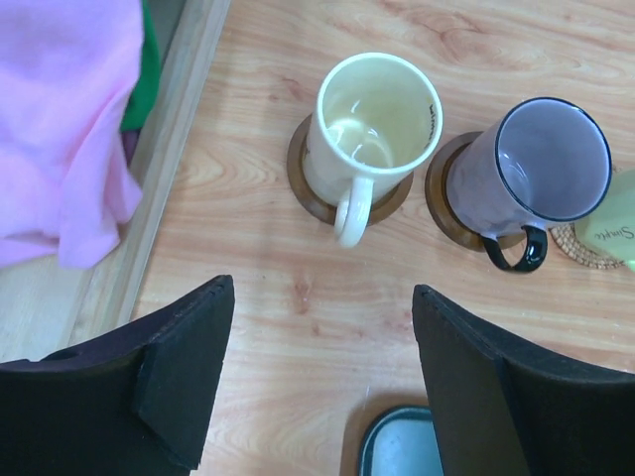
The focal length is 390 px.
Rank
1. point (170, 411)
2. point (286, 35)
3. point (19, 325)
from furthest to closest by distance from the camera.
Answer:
1. point (286, 35)
2. point (19, 325)
3. point (170, 411)

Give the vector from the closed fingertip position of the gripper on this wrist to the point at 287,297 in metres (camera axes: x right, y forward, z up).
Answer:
(-0.029, 0.167, -0.027)

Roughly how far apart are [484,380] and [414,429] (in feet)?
0.864

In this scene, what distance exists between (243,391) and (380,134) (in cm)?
23.5

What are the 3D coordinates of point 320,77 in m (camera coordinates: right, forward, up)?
(-0.002, 0.348, 0.148)

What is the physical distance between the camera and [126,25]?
178 mm

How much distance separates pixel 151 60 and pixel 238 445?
0.278 meters

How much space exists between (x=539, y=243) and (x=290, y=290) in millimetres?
187

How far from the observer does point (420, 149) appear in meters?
0.262

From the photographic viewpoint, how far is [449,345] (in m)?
0.104

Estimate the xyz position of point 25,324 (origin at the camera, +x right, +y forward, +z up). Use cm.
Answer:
(-21.7, 27.8, -6.1)

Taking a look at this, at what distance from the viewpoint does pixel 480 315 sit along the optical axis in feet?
1.106

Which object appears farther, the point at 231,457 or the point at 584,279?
the point at 584,279

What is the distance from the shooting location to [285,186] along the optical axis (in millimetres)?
329

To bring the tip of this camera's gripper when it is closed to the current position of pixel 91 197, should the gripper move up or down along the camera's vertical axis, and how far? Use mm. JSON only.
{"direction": "up", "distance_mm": 42}

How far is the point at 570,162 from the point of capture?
0.949 feet

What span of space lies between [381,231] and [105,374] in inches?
11.29

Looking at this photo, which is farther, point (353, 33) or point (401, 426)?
point (353, 33)

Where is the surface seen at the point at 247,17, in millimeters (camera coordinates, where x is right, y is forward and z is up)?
(-69, 347, 202)

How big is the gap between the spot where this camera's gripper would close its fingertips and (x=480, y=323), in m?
0.064

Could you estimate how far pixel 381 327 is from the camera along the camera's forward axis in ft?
1.061

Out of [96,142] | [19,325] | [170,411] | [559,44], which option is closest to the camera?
[170,411]

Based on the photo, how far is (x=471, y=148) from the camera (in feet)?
0.985

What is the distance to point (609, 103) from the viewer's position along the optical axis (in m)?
0.390

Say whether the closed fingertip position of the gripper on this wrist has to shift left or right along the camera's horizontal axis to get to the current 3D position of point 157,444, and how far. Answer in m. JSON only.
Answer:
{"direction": "left", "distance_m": 0.036}

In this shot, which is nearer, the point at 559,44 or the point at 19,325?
the point at 19,325

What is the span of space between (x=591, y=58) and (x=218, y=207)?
1.327 feet
